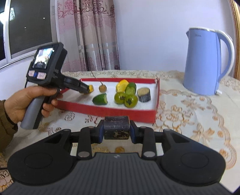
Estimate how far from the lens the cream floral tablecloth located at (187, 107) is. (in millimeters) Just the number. 252
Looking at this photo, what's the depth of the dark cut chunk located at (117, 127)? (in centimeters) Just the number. 11.8
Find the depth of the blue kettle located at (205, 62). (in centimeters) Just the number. 26.7
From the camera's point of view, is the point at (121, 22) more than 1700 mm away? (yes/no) no
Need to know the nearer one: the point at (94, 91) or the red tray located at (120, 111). red tray located at (120, 111)
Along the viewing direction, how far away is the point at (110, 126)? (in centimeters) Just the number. 11.9
